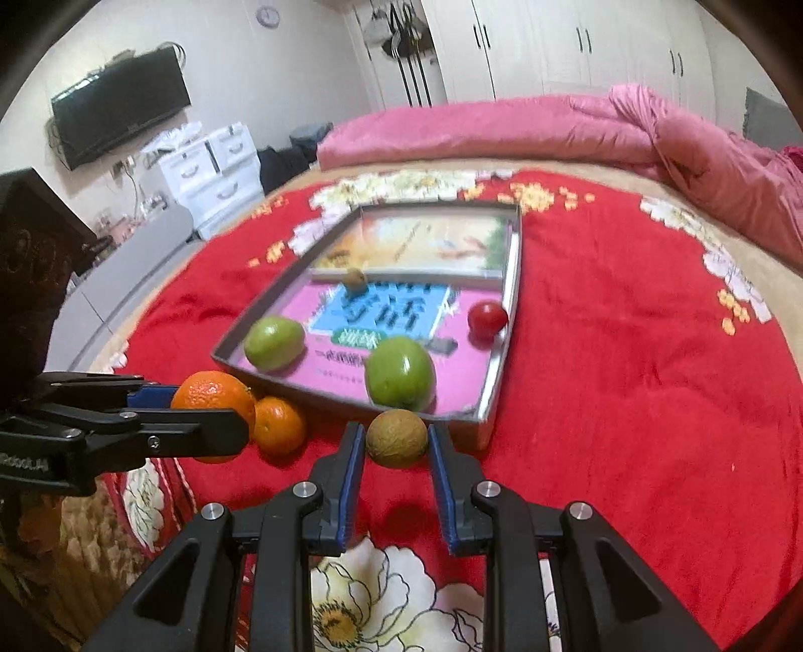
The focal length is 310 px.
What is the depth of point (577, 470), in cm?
14.1
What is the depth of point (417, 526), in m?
0.147
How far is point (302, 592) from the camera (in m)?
0.046
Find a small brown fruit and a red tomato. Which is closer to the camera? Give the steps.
Small brown fruit: pixel (397, 440), depth ≈ 11.0 cm
Red tomato: pixel (486, 315), depth ≈ 21.0 cm
Depths: 11.0 < 21.0
Closer: small brown fruit
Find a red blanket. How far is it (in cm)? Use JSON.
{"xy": [653, 394], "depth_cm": 15.7}
